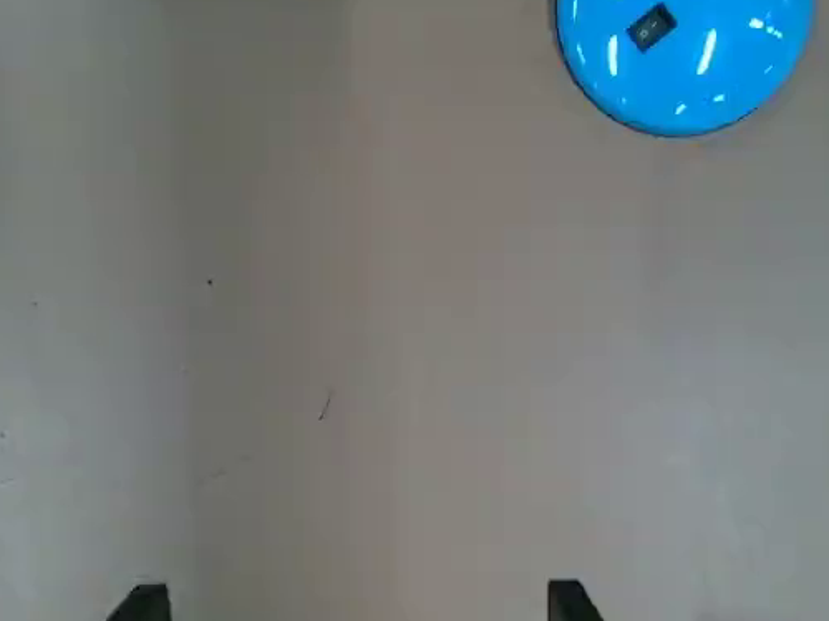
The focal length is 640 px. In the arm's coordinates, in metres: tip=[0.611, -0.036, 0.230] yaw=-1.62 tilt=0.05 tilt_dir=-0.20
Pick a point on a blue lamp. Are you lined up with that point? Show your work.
Blue lamp: pixel (675, 48)
Where the gripper would land: (384, 430)
Gap right in the picture: about 0.157 m
Gap up in the picture: about 0.206 m
Picture right, in the arm's axes = (cos(yaw), sin(yaw)) = (cos(-1.62), sin(-1.62)) = (-0.049, -0.999)
Picture up, in the arm's axes = (-sin(yaw), cos(yaw)) = (0.999, -0.049)
Move = gap right * picture right + gap up * picture up = 0.157 * (-0.049, -0.999) + 0.206 * (0.999, -0.049) = (0.198, -0.167) m
New position = tip + move = (0.611, -0.036) + (0.198, -0.167) = (0.809, -0.203) m
Distance to move = sqrt(0.198^2 + (-0.167)^2) = 0.259 m
Lined up (within 0.02 m)? 0.259 >= 0.02, so no
